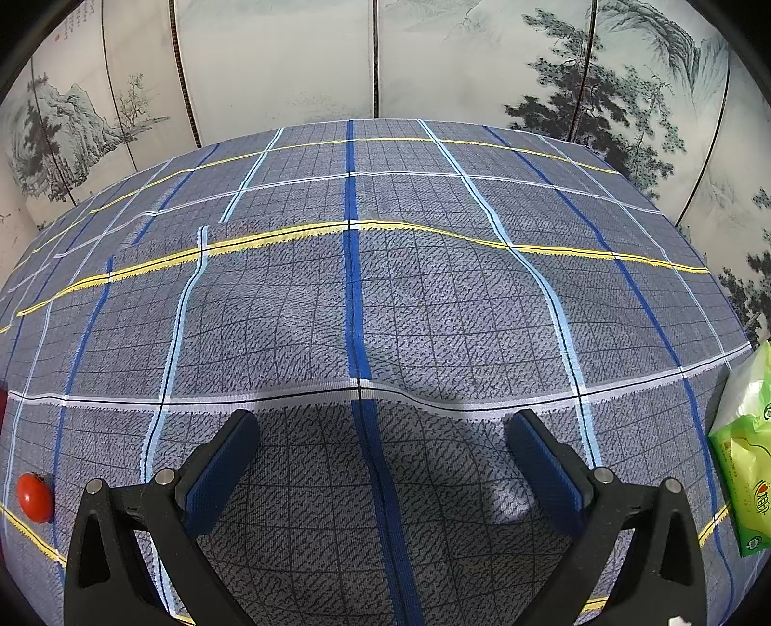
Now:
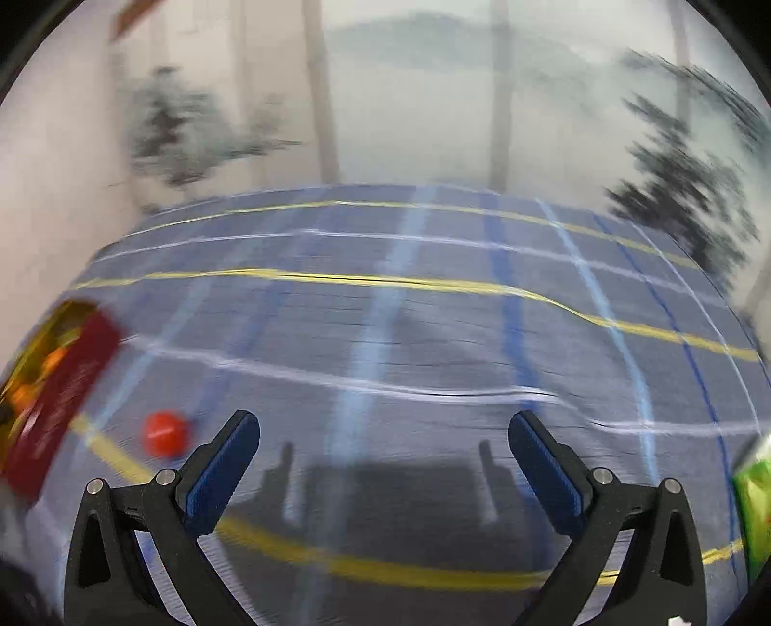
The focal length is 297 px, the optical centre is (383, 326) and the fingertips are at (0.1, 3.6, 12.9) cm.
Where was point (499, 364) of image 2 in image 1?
[327, 341]
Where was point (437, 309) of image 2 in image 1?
[256, 274]
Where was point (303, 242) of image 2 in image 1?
[136, 230]
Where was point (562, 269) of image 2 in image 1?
[441, 187]
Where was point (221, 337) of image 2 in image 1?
[58, 373]
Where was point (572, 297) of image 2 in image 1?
[455, 219]
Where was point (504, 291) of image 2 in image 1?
[347, 227]
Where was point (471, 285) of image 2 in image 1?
[305, 228]
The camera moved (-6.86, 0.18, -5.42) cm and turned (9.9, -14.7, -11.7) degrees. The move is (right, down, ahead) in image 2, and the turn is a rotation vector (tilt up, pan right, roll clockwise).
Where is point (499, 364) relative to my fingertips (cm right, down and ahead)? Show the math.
Match in image 1: (327, 341)
Lens distortion: too large to triangulate
Estimated depth ~ 18.1 cm
Right of the camera ~ 7.6 cm
Down from the camera ~ 2.4 cm
Offset = (right, down, depth) - fingertips = (7.6, 2.4, 18.1) - (0.1, 3.6, 12.9) = (7.5, -1.2, 5.2) cm
Is that point where the fingertips would close? no
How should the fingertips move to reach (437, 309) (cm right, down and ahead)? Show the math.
Match in image 1: (256, 274)
Lens distortion: too large to triangulate
Estimated depth ~ 22.6 cm
Right of the camera = (x - centre x) * depth / focal length = (437 - 383) * 22.6 / 297 = 4.1 cm
Down from the camera = (y - centre y) * depth / focal length = (309 - 326) * 22.6 / 297 = -1.3 cm
Offset = (right, down, depth) - fingertips = (4.1, -1.3, 22.6) - (0.1, 3.6, 12.9) = (4.0, -4.9, 9.7) cm
Is that point where the fingertips would close? no
